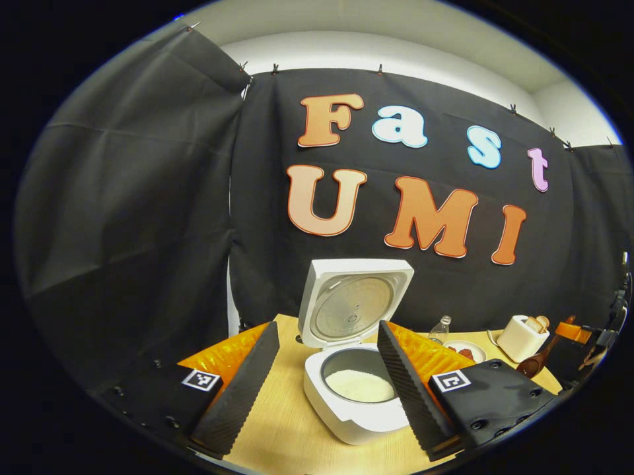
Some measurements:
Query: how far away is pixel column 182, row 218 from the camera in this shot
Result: 65.0 cm.
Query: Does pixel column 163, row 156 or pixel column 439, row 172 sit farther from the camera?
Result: Pixel column 439, row 172.
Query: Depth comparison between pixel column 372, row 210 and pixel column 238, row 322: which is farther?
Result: Pixel column 238, row 322.
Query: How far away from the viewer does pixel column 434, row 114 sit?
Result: 67.4 cm.
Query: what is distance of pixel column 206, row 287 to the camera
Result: 79.9 cm.
